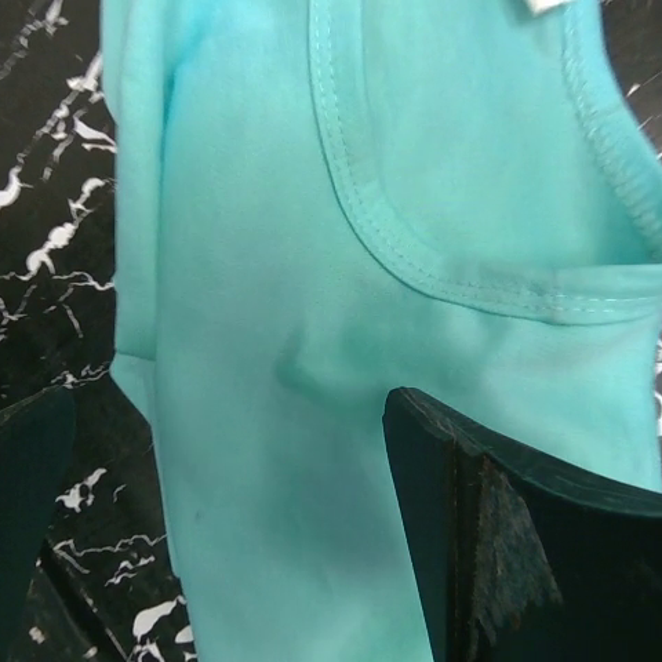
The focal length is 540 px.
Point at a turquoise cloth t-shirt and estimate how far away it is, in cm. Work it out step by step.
Pixel: (378, 196)
Endpoints: (116, 330), (659, 330)
Apparent span = 659 - 116 = 543 px
Real span ≈ 15.9 cm
Depth = focal length * real span / apparent span = 540 * 15.9 / 543 = 15.8 cm
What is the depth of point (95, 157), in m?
0.233
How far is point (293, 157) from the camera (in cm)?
15.2
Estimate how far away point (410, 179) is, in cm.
16.4
